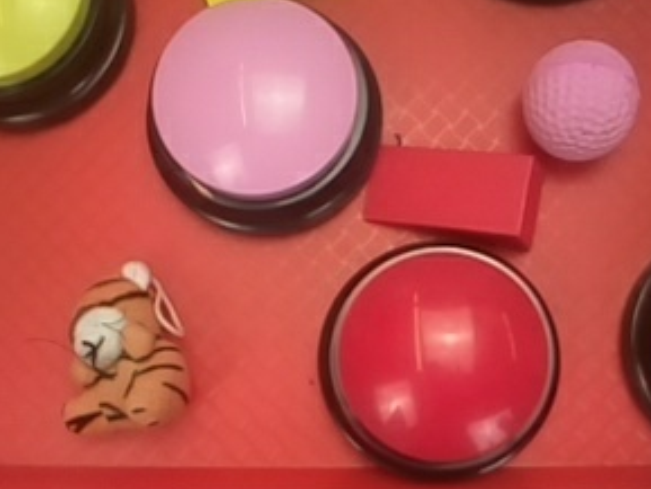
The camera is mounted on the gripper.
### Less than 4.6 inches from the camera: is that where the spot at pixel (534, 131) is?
Nope

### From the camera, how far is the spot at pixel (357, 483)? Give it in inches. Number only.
10.3

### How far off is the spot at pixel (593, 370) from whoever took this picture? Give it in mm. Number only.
276

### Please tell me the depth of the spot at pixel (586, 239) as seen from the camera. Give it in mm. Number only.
287

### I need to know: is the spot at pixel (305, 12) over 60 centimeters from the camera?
Nope

